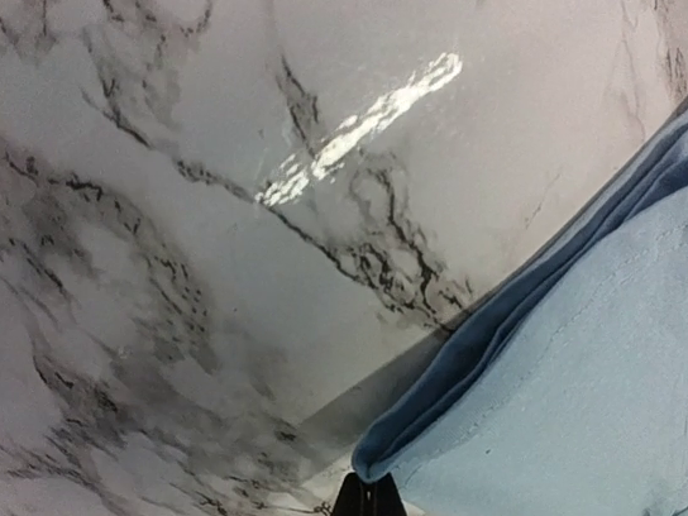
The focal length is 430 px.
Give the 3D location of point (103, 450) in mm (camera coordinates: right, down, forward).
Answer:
(-60, 46, 86)

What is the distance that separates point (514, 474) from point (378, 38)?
147 millimetres

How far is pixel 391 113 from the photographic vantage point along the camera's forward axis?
0.076 meters

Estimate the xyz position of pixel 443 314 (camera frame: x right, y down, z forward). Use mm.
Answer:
(23, 13, 98)

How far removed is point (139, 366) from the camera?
8.1cm

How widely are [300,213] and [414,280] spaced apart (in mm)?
30

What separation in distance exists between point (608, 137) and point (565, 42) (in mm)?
28

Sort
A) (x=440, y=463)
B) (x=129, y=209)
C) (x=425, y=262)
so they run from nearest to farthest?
(x=129, y=209) → (x=425, y=262) → (x=440, y=463)

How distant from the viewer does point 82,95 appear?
0.060 m

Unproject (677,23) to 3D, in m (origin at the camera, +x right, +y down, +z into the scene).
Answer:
(0.096, -0.070, 0.085)

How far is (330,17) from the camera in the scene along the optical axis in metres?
0.067

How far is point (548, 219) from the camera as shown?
0.096m

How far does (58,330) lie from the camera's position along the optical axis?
2.87 inches

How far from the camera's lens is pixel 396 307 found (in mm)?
93

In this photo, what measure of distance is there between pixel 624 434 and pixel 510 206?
14.7 cm

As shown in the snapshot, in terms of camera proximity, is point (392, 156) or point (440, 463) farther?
point (440, 463)

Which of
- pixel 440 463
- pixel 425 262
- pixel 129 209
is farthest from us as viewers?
pixel 440 463

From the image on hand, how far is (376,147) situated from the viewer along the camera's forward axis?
7.8 cm

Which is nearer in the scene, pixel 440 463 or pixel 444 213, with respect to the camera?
pixel 444 213

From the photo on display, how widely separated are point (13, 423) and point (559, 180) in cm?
14.5

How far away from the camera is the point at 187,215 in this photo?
0.073 m

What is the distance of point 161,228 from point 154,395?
0.038 metres

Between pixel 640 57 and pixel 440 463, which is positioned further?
pixel 440 463
